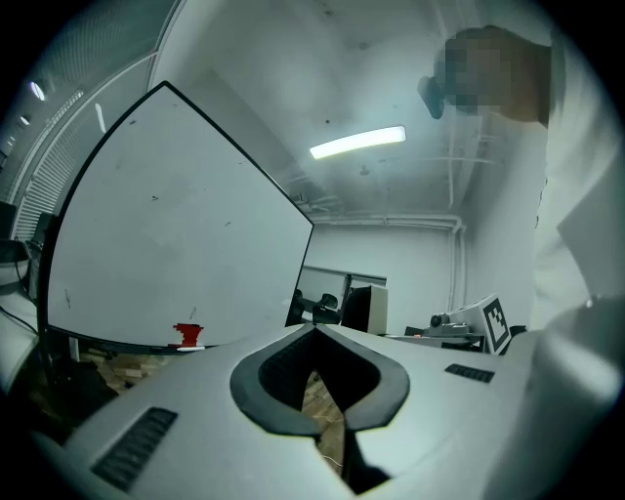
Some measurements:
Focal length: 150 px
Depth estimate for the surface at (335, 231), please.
roughly 3.27 m
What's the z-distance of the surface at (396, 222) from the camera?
roughly 2.45 m
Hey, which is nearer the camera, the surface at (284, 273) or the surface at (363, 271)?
the surface at (284, 273)
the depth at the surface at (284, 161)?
roughly 2.79 m
